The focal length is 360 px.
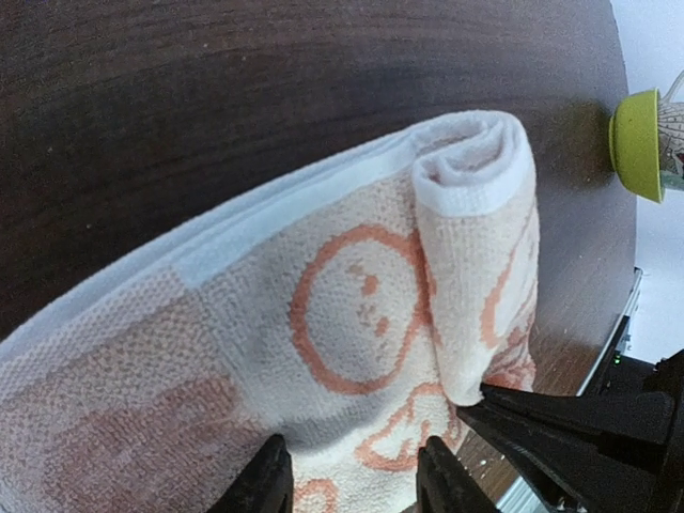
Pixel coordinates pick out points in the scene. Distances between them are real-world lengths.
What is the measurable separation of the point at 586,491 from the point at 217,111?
0.152 meters

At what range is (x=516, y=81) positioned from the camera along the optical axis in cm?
15.3

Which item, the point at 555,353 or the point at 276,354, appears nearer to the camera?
the point at 276,354

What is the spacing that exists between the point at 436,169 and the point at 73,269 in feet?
0.291

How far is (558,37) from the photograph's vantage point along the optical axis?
0.597ft

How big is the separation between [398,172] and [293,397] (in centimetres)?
6.5

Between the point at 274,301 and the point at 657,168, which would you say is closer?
the point at 274,301

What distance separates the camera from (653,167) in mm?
219

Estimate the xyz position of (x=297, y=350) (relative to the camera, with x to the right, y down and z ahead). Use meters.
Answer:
(-0.013, 0.020, 0.086)

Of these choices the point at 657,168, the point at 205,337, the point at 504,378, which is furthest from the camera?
the point at 657,168

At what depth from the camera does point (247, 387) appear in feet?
0.260

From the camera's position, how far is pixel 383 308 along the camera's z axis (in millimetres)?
99

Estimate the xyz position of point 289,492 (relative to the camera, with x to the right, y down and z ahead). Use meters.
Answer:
(-0.018, 0.064, 0.088)

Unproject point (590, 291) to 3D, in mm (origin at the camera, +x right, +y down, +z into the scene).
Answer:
(213, 21, 271)

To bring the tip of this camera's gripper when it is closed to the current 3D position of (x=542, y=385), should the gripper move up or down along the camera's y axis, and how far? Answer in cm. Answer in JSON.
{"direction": "down", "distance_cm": 3.5}

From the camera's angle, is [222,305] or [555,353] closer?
[222,305]

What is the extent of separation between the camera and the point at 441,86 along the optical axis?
0.121 metres

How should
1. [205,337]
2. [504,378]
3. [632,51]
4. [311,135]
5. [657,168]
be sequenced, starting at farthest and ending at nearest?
[632,51] → [657,168] → [504,378] → [311,135] → [205,337]

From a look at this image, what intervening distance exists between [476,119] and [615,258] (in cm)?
34.3

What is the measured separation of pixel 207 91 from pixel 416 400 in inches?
4.39

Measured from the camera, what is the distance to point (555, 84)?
0.181 metres

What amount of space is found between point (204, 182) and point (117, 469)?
0.235 ft

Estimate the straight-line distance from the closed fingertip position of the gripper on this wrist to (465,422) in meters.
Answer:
0.054

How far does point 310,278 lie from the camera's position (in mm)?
85

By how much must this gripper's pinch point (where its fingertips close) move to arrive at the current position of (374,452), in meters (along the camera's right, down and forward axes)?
(0.007, 0.008, 0.014)

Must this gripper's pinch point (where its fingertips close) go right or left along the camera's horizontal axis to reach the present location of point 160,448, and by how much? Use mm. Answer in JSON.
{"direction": "left", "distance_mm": 45}

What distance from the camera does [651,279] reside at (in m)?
0.456
